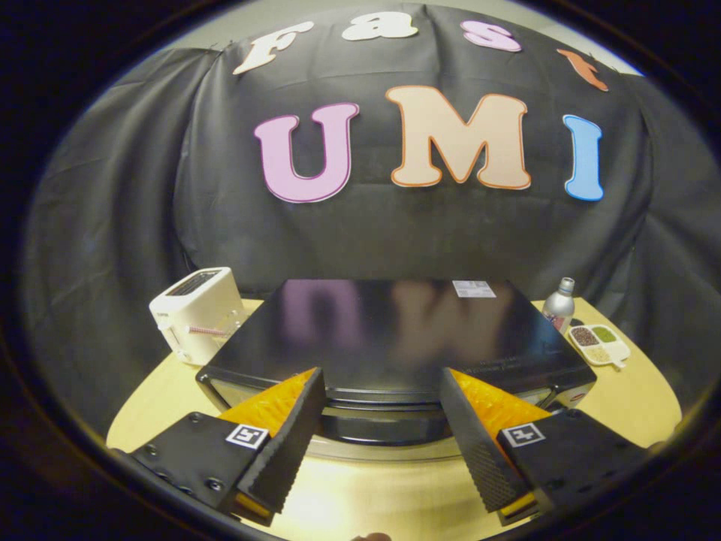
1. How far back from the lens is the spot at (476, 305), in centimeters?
Maybe 23.6 centimeters.
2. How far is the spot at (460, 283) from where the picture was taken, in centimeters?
Roughly 28.8 centimeters.
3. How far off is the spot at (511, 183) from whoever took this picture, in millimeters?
It's about 494 millimeters away.
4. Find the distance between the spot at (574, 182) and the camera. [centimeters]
It's about 44.0 centimeters away.
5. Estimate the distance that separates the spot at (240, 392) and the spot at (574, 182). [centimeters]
Approximately 83.2 centimeters.
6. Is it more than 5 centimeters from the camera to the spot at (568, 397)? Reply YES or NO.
YES
